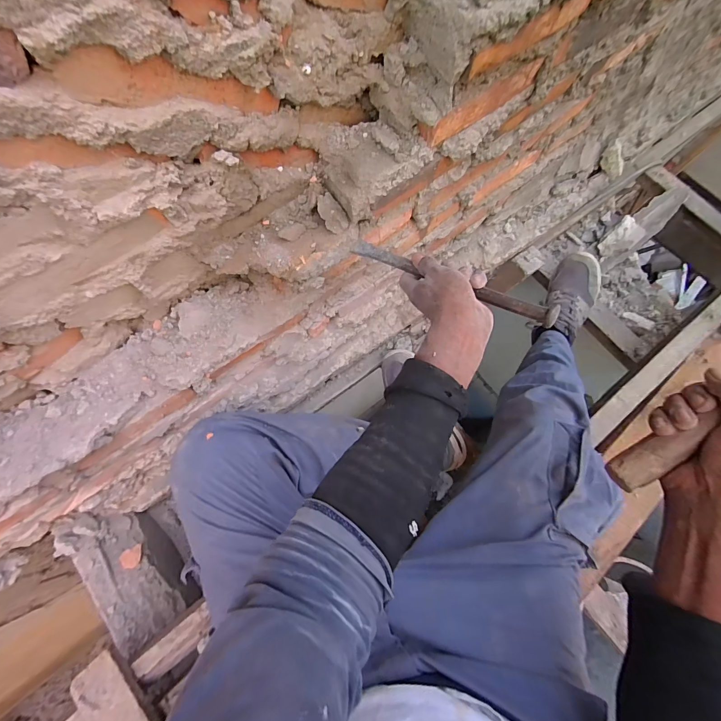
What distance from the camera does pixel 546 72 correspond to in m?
0.428

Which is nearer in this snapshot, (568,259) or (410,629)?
(410,629)

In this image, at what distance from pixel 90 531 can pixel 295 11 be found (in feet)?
2.533

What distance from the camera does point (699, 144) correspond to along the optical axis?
4.502 feet

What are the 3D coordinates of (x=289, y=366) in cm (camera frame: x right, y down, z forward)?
(-12.9, 0.5, 65.4)

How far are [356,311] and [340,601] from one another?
0.471 m

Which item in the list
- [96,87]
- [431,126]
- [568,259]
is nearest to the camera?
[96,87]

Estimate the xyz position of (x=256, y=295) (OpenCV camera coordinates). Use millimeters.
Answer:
(-153, -99, 520)

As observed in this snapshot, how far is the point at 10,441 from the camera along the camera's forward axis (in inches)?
18.02

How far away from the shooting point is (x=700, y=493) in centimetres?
30.8

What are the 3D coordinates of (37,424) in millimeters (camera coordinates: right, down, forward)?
(-409, 77, 461)

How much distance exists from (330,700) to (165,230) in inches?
16.52

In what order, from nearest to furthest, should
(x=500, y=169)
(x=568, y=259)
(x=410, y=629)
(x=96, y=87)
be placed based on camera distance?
(x=96, y=87), (x=410, y=629), (x=500, y=169), (x=568, y=259)

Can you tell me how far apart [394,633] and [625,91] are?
3.143ft

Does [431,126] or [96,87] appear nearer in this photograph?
[96,87]

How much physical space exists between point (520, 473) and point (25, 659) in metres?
2.222

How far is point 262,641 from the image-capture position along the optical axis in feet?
0.743

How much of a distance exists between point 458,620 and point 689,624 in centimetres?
21.4

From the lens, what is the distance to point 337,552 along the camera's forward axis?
28.0 cm

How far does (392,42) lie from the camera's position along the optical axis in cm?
36.1

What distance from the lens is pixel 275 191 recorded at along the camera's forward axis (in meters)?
0.427

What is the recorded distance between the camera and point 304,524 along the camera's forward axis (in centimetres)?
29.3

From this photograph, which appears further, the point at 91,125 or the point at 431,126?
the point at 431,126
